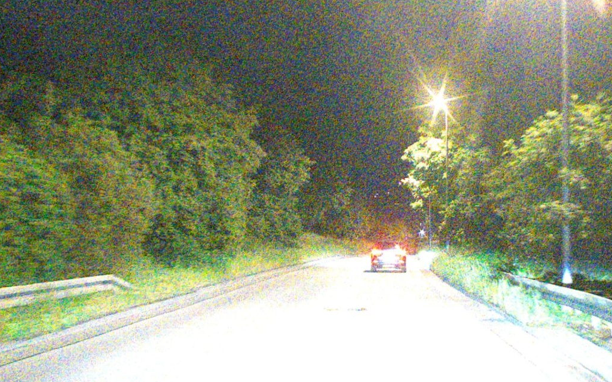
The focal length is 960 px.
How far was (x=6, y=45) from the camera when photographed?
69.6m

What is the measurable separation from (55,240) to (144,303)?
5.16 meters

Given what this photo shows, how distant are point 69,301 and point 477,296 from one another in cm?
1192

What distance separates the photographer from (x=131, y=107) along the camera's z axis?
32.6 metres

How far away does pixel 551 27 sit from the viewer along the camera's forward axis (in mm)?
32357

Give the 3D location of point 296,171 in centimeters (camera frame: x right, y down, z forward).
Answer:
(-50, -99, 5314)

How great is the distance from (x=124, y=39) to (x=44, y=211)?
80.4 feet

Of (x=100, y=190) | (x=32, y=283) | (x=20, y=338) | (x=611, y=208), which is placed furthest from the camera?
(x=100, y=190)

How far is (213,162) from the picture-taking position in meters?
30.7

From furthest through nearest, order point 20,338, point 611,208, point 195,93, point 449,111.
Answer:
1. point 449,111
2. point 195,93
3. point 611,208
4. point 20,338

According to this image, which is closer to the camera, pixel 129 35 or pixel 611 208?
pixel 611 208

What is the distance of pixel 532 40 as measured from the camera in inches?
1270

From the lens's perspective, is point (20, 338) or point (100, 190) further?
point (100, 190)

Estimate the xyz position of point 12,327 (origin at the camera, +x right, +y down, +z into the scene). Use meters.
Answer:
(-4.04, 1.81, 13.77)

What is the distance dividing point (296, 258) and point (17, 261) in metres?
40.6

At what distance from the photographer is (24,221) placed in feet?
51.9

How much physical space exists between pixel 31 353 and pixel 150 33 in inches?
1123

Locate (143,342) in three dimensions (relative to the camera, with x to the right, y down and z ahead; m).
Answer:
(-2.34, 2.10, 14.20)

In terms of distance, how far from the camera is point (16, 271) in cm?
1502

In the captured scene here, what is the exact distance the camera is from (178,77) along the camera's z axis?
31.9m

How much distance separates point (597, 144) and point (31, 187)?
30.5ft

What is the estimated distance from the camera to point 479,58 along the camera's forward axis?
54195mm

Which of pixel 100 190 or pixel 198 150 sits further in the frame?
pixel 198 150
